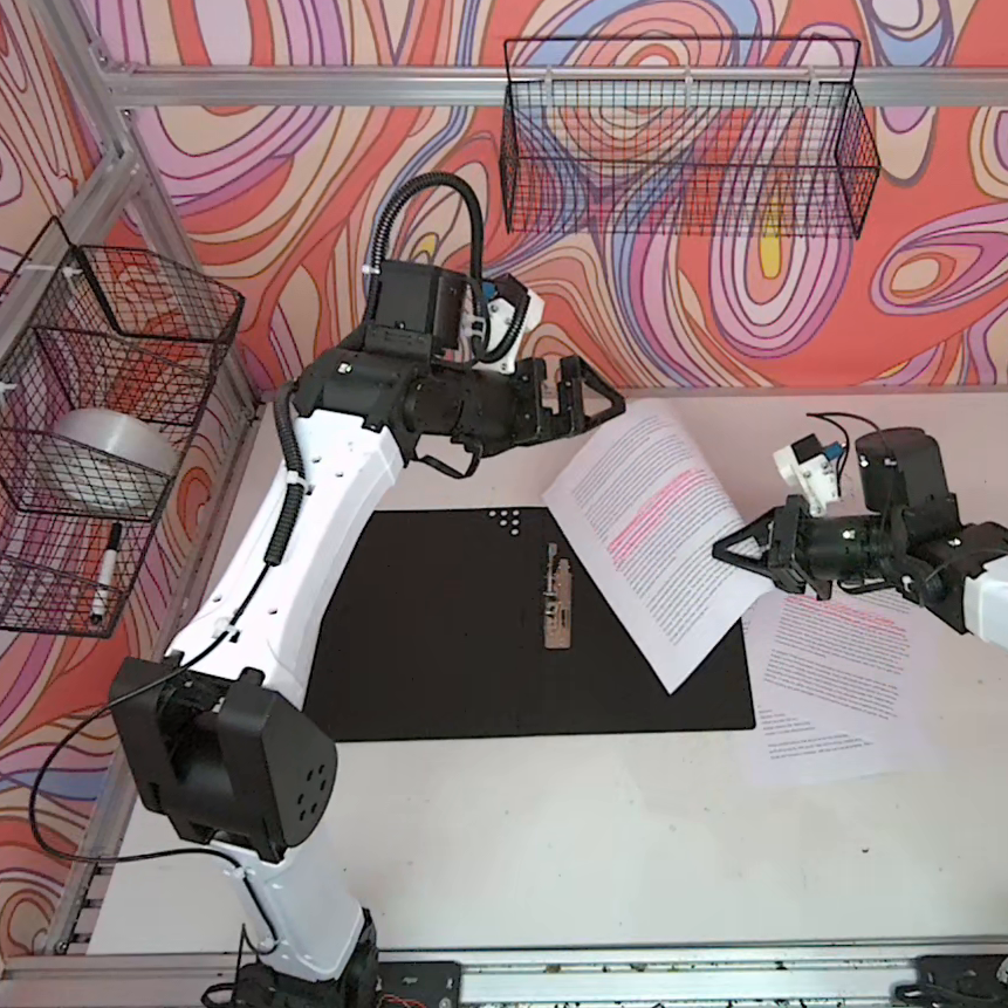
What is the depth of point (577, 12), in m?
0.893
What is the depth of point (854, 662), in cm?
97.0
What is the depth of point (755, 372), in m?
1.263
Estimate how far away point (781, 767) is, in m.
0.898
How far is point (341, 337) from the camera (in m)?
1.203
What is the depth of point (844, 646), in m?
0.978
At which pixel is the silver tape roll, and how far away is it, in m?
(114, 463), 0.714 m
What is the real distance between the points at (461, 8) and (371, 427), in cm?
57.0
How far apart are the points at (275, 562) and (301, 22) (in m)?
0.673
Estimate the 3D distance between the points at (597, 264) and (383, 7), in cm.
38.4
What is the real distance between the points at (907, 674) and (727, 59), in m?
0.705
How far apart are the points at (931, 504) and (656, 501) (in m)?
0.296
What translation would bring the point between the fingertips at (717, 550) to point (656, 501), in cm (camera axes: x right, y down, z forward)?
-5.7, -4.6, 5.9
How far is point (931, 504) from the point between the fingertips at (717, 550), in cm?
22.0
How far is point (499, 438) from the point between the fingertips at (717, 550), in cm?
25.1
